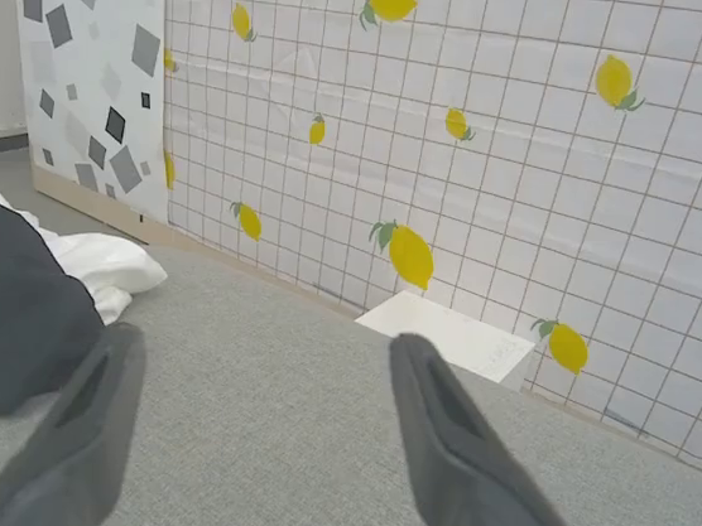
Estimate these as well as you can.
Is the separation between the point at 212,439 and the camera under 29 in?
Yes.
I'd like the distance from the camera to the point at 573,169. (in inches) Round it. Number only.
34
Can you tell how far the point at 423,158 is from the camera (inches)? Round it. Number only.
38
So how far away from us is the point at 106,85 in this picture (inches)? Round it. Number only.
52
What's the range from the camera to the point at 202,213 (inches)? Round it. Number only.
50
